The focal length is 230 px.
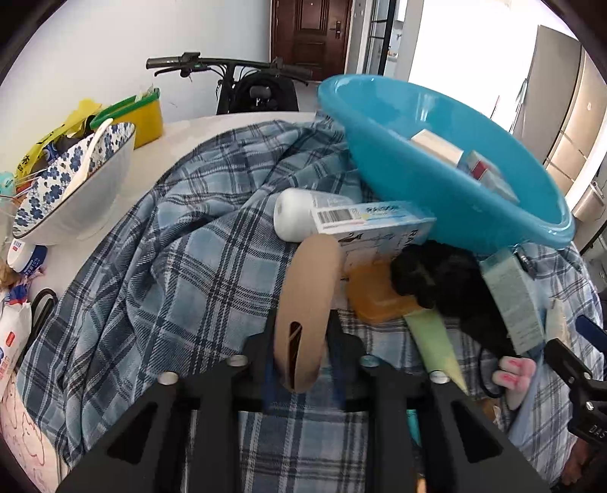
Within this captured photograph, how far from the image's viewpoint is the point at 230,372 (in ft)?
0.223

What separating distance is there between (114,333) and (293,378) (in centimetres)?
12.9

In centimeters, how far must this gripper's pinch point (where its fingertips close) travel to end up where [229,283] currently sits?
5.4

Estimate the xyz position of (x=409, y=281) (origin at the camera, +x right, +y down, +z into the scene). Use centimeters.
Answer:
(6.3, 1.5, 12.9)

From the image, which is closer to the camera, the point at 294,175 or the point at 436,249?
the point at 436,249

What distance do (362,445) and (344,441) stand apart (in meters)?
0.012

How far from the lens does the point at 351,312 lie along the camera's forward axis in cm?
15.6

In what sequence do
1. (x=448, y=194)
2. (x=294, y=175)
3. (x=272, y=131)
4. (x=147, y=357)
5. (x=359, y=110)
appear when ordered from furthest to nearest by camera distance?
1. (x=272, y=131)
2. (x=359, y=110)
3. (x=294, y=175)
4. (x=448, y=194)
5. (x=147, y=357)

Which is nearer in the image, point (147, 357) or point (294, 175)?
point (147, 357)

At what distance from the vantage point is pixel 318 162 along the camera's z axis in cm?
23.8

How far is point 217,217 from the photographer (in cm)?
16.4

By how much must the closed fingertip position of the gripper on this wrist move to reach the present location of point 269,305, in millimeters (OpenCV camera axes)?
(-22, -3, 18)

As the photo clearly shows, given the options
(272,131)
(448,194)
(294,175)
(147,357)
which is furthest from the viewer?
(272,131)

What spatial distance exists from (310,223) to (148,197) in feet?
0.529

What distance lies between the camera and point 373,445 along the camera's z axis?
42 millimetres

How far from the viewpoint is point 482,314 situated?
0.439 ft

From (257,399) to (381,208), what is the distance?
131mm

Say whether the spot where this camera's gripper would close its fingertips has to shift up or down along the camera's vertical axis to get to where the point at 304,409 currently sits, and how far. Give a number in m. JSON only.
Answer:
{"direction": "down", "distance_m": 0.059}

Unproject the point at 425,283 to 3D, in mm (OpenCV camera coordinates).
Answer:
(72, 16, 123)

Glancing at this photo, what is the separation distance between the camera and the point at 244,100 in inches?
33.91

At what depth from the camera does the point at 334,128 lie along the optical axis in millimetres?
313

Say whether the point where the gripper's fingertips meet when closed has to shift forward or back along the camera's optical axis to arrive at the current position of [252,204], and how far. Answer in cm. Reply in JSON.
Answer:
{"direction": "forward", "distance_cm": 5.2}

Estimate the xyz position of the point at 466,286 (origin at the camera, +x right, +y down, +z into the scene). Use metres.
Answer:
(0.112, 0.021, 0.131)

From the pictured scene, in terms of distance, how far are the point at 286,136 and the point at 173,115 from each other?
1038 millimetres

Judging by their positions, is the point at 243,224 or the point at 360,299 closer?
the point at 360,299

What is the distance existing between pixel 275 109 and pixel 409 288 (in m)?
1.067

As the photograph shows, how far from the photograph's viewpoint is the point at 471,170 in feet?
0.801
